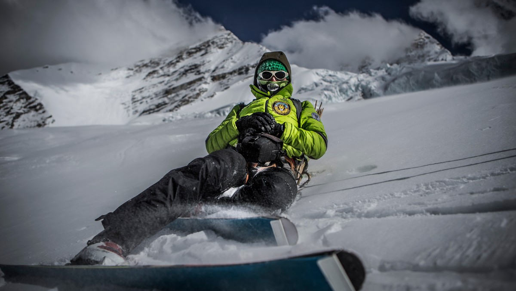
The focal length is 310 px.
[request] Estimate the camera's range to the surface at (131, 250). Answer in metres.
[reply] 1.78 meters
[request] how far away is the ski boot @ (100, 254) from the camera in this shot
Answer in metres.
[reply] 1.63 meters
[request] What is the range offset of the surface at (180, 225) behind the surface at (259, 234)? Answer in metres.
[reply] 0.36 meters
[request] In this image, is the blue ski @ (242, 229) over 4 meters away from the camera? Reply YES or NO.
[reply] NO
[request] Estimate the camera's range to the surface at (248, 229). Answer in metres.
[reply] 1.69 meters
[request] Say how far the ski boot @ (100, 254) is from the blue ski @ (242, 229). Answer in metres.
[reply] 0.76 meters
